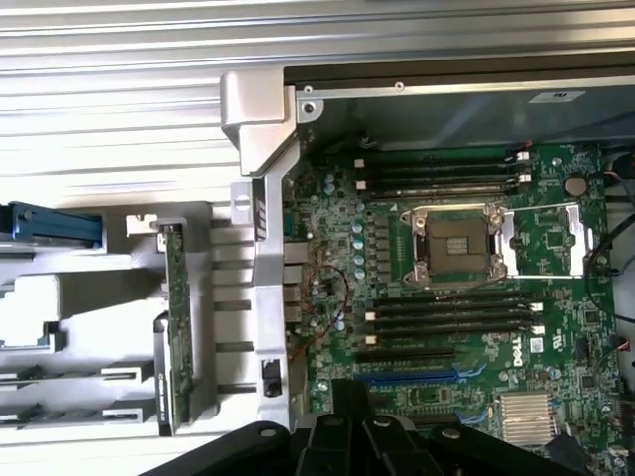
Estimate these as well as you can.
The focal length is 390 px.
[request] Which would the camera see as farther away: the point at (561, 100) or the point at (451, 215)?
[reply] point at (451, 215)
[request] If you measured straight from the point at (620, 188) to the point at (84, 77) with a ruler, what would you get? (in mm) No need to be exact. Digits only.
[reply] 531
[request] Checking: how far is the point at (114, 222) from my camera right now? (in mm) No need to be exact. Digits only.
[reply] 350
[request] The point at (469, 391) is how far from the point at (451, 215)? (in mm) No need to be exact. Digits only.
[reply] 162
